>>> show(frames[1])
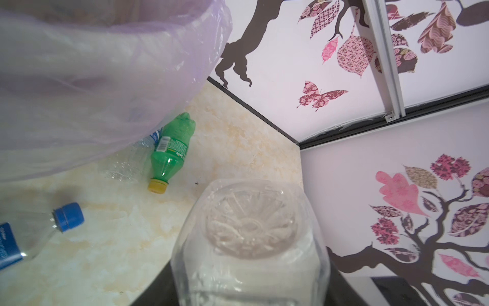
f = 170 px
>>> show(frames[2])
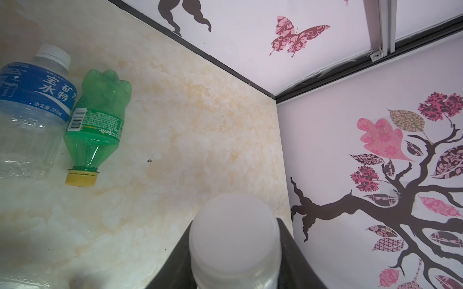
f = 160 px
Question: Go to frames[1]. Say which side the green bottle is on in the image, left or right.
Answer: left

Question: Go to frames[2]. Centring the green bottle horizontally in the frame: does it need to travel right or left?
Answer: right

